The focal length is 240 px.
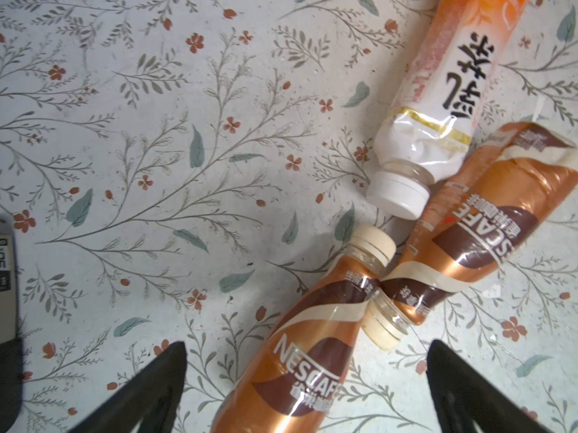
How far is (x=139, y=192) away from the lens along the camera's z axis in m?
0.22

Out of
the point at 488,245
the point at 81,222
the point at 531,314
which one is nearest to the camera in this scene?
the point at 488,245

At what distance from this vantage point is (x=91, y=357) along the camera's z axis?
21.2 cm

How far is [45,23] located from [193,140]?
0.577 ft

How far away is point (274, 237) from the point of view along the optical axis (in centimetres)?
20.4

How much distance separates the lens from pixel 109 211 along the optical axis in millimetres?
220

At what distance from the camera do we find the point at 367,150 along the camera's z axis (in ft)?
0.66

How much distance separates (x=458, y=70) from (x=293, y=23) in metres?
0.14

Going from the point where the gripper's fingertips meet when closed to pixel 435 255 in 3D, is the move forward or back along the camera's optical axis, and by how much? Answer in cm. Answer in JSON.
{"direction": "forward", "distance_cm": 5.5}

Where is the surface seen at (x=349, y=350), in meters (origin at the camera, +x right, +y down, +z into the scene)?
(0.038, 0.079, 0.151)

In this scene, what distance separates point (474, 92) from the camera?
14.7 cm

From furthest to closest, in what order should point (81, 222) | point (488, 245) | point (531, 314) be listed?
point (81, 222) > point (531, 314) > point (488, 245)

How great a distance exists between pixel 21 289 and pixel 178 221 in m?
0.14

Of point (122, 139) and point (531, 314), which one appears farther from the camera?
point (122, 139)

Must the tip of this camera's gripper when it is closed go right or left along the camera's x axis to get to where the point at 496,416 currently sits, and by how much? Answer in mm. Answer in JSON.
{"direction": "right", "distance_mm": 44}

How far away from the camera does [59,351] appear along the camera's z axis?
0.704ft

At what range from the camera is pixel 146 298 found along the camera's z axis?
21.1 centimetres

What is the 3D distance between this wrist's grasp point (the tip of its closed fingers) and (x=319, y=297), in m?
0.07

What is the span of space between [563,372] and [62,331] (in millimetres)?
404

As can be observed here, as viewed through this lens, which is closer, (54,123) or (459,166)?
(459,166)

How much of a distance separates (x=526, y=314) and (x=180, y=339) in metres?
0.28

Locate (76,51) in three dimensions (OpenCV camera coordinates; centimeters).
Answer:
(-19.2, -14.0, 23.4)

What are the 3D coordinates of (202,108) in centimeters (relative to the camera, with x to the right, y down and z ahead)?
(-7.5, -8.9, 21.9)

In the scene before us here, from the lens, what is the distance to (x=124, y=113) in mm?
225

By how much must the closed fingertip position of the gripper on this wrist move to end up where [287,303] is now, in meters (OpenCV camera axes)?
(-0.006, 0.015, 0.106)

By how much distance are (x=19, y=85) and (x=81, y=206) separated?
0.12 metres

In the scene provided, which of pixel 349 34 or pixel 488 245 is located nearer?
pixel 488 245
